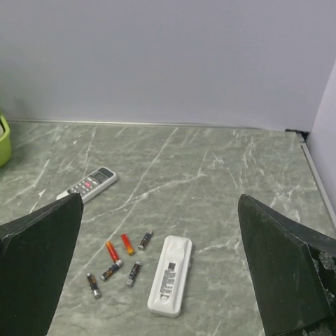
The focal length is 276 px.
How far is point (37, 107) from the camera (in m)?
0.863
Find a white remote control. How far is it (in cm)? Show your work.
Pixel: (170, 275)
Edges: (162, 313), (179, 237)
Size in the image = √((179 - 162)² + (313 - 237)²) = 78 px
Real size ≈ 12.7 cm
Distance from the camera = focal length × real size / size in the image = 276 × 12.7 / 78 = 44.9 cm
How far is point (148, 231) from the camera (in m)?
0.518
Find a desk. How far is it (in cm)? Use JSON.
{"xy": [254, 161], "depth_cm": 66.5}
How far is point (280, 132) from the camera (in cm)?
75.1
